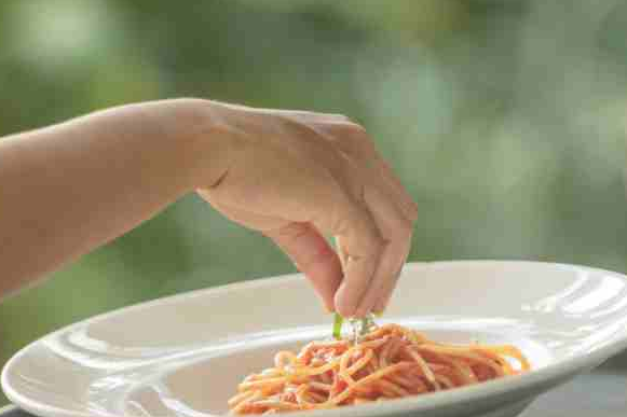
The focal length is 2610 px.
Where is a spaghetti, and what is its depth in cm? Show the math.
Pixel: (370, 371)
Opposite edges: (228, 402), (520, 352)
Span in pixels = √((520 − 228)² + (402 − 352)²) = 296 px
Physical span ≈ 14.1 cm
Depth = focal length × physical span ÷ span in pixels = 2610 × 14.1 ÷ 296 = 124.3 cm
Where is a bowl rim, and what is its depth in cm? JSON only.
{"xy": [337, 415], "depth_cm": 107.7}
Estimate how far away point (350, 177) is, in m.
1.23
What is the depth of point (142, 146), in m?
1.19
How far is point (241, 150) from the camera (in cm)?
119.9
